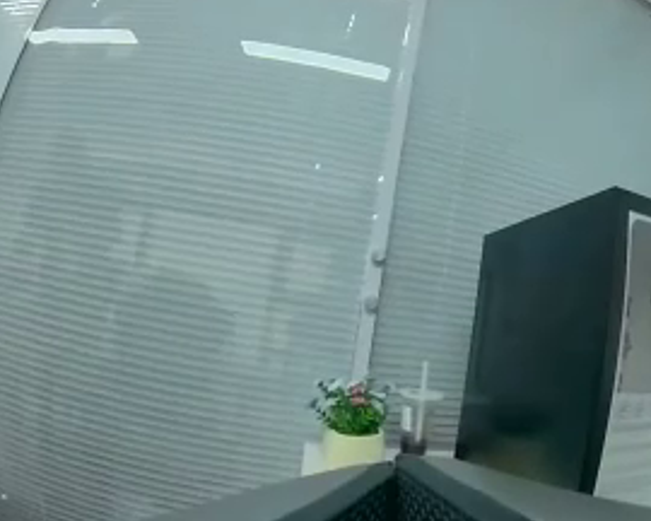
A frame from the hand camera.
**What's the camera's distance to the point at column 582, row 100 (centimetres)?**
83.5 centimetres

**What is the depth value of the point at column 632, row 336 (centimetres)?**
48.3 centimetres

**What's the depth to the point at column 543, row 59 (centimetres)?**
84.6 centimetres

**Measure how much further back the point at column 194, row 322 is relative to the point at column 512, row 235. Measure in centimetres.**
26.1 centimetres

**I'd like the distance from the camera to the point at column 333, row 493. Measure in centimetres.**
8.5 centimetres

